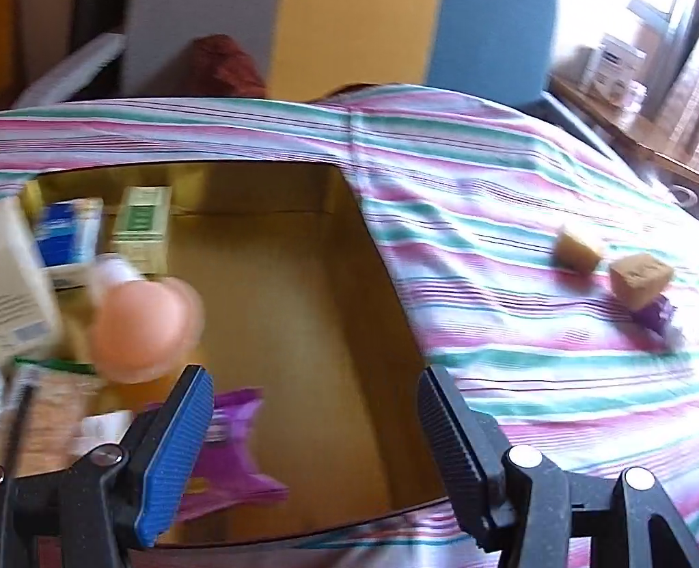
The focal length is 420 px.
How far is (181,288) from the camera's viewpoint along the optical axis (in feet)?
0.809

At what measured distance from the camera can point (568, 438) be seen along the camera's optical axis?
10.42 inches

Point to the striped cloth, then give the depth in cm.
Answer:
[529, 385], 29.4 cm

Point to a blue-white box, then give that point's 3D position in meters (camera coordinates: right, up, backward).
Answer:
(67,235), at (-0.207, 0.034, -0.259)

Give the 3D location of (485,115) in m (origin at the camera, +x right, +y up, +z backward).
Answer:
(0.210, 0.249, -0.576)

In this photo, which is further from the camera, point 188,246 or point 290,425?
point 188,246

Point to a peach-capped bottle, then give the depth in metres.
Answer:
[143,331], 0.215 metres

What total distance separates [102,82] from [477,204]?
96.2 cm

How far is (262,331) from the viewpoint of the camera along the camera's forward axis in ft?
0.930

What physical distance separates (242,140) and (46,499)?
0.453 metres

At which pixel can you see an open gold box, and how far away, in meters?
[365, 262], 0.305 meters

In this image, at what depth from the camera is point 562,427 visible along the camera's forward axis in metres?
0.271

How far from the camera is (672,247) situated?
55.6 centimetres

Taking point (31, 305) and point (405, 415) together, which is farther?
point (405, 415)

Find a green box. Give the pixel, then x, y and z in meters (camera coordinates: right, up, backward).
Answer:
[143, 221], at (-0.149, 0.044, -0.276)

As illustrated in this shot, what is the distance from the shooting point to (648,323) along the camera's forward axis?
385mm

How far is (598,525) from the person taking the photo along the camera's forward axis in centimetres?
6.5

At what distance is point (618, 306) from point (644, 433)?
0.548ft

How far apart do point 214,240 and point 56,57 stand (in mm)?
1290

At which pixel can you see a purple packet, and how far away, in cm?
[235,440], 18.5 cm

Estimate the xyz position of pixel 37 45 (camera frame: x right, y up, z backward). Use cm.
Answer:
(-103.0, 79.0, -94.0)

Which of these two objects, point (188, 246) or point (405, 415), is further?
point (188, 246)

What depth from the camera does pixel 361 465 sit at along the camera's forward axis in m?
0.231
